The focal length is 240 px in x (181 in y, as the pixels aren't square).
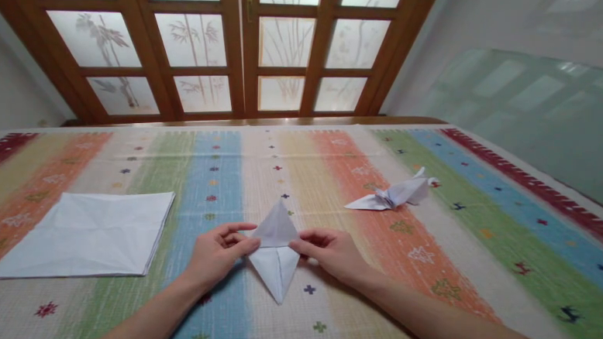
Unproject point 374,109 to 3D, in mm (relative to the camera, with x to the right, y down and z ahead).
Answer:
(629, -687, 2478)

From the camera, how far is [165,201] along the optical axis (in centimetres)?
40.9

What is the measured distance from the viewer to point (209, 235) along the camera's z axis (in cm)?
29.4

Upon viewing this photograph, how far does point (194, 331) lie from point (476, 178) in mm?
710

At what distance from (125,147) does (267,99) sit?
1.753 meters

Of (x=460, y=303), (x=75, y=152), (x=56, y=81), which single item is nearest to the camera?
(x=460, y=303)

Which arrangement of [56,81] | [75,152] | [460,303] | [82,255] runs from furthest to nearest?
[56,81] → [75,152] → [460,303] → [82,255]

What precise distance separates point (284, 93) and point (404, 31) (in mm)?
932

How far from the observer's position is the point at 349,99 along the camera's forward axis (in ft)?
7.802

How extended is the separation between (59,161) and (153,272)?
1.509ft

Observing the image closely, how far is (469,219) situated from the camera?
1.643 feet

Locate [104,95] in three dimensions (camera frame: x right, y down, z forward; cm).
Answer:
(-148.7, -74.3, 178.9)

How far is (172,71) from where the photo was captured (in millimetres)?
1827

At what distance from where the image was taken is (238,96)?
2117 mm

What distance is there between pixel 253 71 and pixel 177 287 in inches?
84.49

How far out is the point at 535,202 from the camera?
588mm

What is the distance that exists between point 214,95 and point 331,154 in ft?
5.934

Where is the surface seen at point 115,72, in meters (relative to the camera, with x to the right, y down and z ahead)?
(-1.305, -0.892, 1.709)

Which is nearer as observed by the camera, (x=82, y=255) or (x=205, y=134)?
(x=82, y=255)

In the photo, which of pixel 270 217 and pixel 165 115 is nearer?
pixel 270 217

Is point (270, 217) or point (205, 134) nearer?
point (270, 217)

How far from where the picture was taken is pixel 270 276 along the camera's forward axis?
0.293 metres

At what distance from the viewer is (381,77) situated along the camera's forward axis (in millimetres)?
2236
